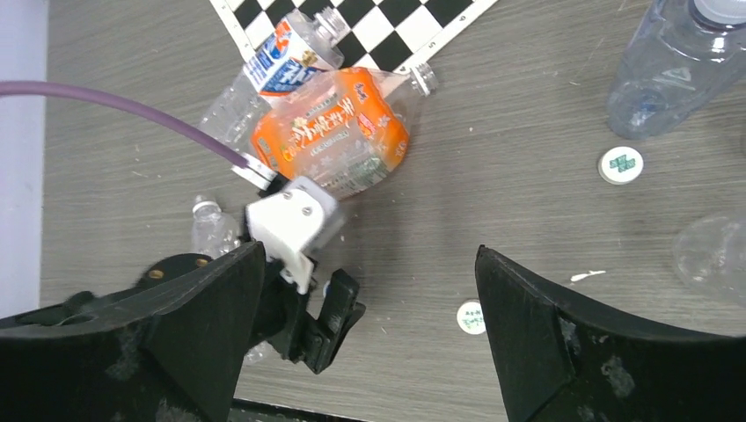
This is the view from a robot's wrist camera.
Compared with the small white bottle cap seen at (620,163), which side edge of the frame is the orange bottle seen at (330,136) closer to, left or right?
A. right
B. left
B
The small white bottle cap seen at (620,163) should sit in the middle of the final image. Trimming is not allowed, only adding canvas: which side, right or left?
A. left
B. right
B
